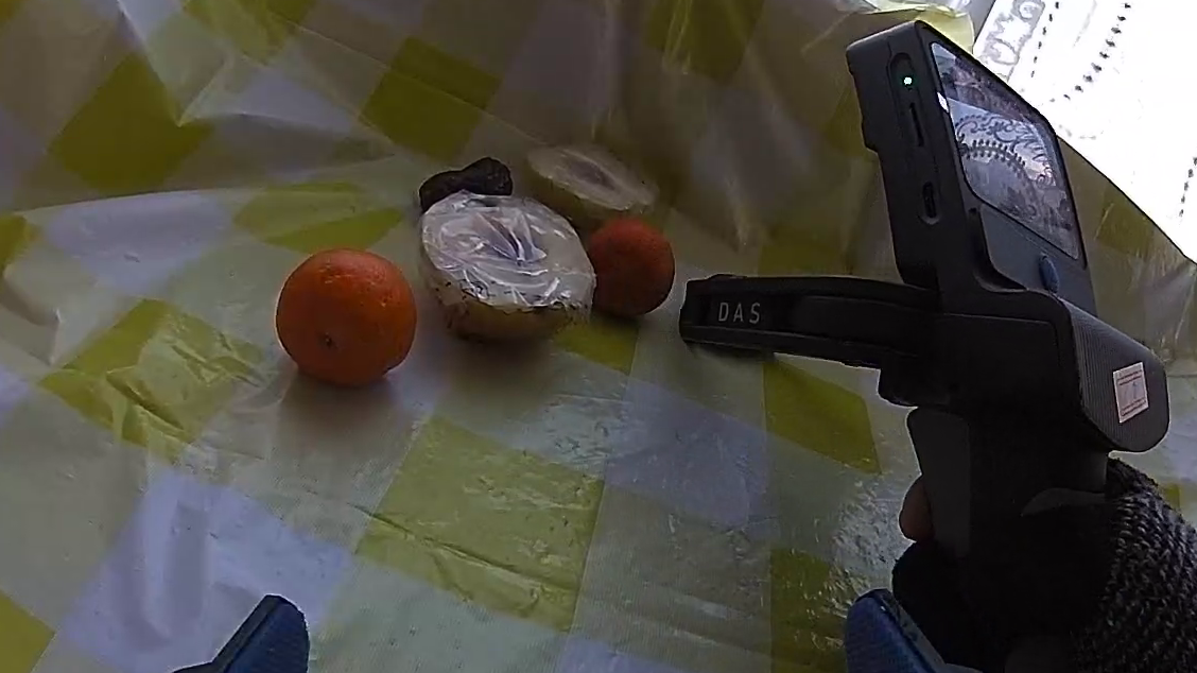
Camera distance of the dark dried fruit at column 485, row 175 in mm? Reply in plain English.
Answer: About 271 mm from the camera.
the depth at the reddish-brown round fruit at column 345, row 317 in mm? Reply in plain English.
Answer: It's about 172 mm away.
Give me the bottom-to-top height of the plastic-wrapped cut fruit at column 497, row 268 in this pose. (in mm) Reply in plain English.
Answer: It's 34 mm tall.
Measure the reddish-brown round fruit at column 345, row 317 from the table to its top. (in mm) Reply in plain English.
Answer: Its top is 38 mm up.
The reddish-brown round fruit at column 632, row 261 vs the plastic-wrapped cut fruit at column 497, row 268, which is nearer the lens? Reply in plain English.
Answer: The plastic-wrapped cut fruit, by the look of it.
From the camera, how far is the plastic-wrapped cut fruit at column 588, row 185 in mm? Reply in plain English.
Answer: The camera is 295 mm from the plastic-wrapped cut fruit at column 588, row 185.
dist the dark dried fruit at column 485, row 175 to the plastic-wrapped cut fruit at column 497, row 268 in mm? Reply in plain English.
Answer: My estimate is 83 mm.
